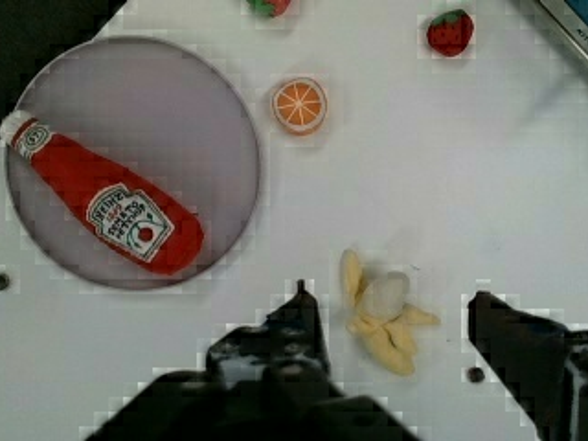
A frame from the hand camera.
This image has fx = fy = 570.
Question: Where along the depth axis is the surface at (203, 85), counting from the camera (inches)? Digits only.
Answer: 22.6

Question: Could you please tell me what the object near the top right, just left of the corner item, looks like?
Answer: A red toy strawberry

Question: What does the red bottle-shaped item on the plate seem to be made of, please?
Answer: It seems to be made of soft, plush fabric.

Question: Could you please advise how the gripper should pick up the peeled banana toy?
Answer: Please close the jaws gently around its middle, taking care not to snag the floppy peel flaps.

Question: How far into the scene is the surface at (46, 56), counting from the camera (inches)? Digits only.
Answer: 50.4

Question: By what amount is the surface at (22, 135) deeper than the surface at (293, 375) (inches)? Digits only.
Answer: 17.1

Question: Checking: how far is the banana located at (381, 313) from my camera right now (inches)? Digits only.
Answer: 22.3

